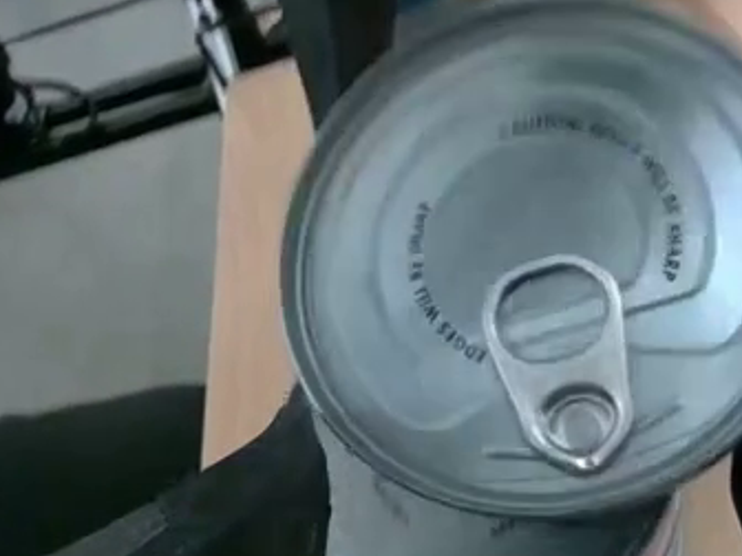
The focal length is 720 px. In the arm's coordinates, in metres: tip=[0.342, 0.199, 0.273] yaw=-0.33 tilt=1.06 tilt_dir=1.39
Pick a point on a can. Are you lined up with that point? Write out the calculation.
Can: pixel (555, 239)
Going straight down, the gripper lands at: (539, 441)
Offset right in the image ≈ 0.007 m
Offset up in the image ≈ 0.018 m
Image right, in the arm's axes = (cos(yaw), sin(yaw)) = (cos(-0.33), sin(-0.33)) = (0.946, -0.324)
Image up, in the arm's axes = (-sin(yaw), cos(yaw)) = (0.324, 0.946)
Move = offset right · image right + offset up · image up = 0.007 · (0.946, -0.324) + 0.018 · (0.324, 0.946) = (0.012, 0.015) m
Goal = tip + move = (0.342, 0.199) + (0.012, 0.015) = (0.354, 0.214) m
Length of the move = √(0.012² + 0.015²) = 0.019 m
Lined up (within 0.02 m)? 0.019 < 0.02, so yes
